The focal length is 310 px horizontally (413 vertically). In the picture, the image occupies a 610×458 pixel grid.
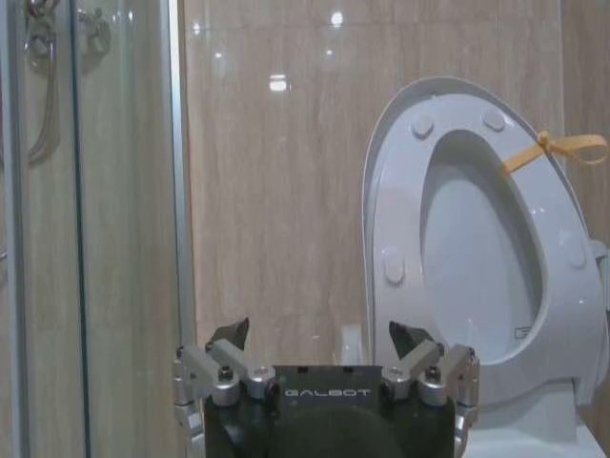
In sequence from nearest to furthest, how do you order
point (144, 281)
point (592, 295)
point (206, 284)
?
point (592, 295) < point (144, 281) < point (206, 284)

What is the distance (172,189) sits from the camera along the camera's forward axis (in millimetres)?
727

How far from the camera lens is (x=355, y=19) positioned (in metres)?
0.843

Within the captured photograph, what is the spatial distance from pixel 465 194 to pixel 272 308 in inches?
19.01

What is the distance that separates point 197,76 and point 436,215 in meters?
0.654

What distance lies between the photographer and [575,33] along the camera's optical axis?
2.679ft

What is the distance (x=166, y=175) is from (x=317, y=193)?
0.369 m

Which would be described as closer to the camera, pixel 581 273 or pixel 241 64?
pixel 581 273

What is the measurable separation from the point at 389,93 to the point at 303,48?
0.829 ft

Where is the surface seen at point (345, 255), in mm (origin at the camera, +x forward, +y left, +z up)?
(807, -104, -38)

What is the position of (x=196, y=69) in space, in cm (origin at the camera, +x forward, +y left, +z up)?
(81.9, 29.2, 33.5)

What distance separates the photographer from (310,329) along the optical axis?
0.783 metres

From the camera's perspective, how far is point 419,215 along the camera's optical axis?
0.511m

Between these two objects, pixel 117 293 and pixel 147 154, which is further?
pixel 147 154

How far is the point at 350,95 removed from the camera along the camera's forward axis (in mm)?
835

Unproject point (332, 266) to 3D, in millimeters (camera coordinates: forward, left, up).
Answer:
(801, -68, -60)

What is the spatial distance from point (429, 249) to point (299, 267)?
336 millimetres

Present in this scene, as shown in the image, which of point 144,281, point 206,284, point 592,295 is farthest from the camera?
point 206,284

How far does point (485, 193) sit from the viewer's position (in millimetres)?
581

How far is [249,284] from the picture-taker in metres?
0.786

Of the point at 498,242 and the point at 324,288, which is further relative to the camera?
the point at 324,288

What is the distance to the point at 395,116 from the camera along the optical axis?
0.584m

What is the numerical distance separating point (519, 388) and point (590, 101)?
674mm
